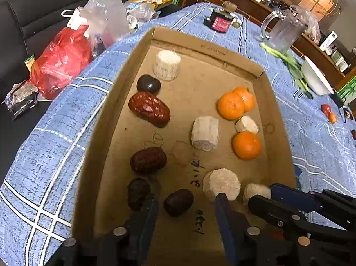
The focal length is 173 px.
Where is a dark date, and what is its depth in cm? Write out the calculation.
Location: (178, 202)
Edge pixels: (166, 211), (192, 193)
Apparent size = sqrt((192 - 166)^2 + (211 - 193)^2) = 32 px
Physical size ≈ 2.7 cm
Distance = focal length * physical size / apparent size = 173 * 2.7 / 32 = 14.6 cm
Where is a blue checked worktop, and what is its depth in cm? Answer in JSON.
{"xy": [47, 138], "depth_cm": 12.5}
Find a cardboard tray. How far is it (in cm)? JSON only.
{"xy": [131, 71], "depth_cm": 18.0}
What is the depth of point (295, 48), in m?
0.733
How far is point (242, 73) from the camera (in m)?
0.271
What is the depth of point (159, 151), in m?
0.148
